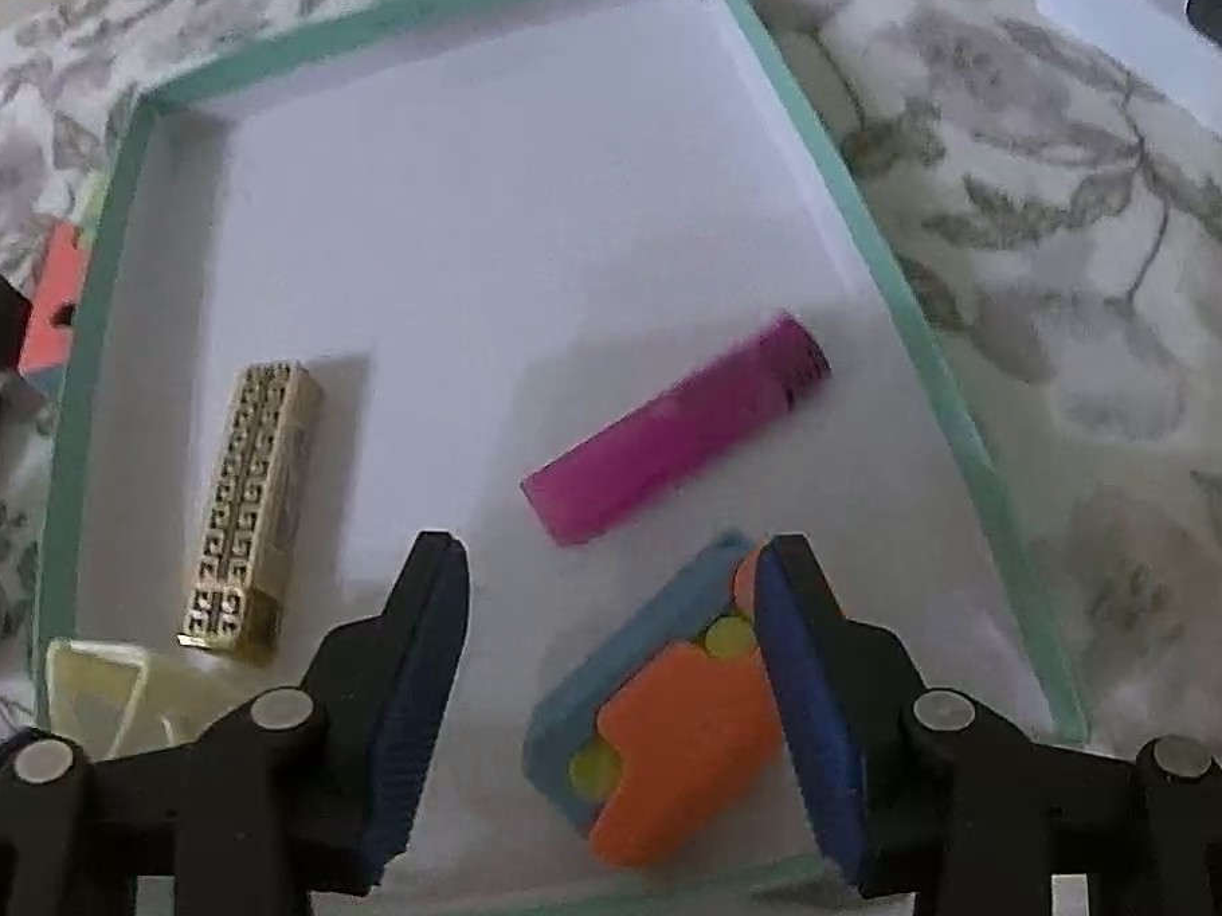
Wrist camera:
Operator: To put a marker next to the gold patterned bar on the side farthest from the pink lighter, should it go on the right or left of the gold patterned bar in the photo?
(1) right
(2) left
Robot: (2)
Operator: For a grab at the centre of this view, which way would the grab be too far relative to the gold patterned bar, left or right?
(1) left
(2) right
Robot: (2)
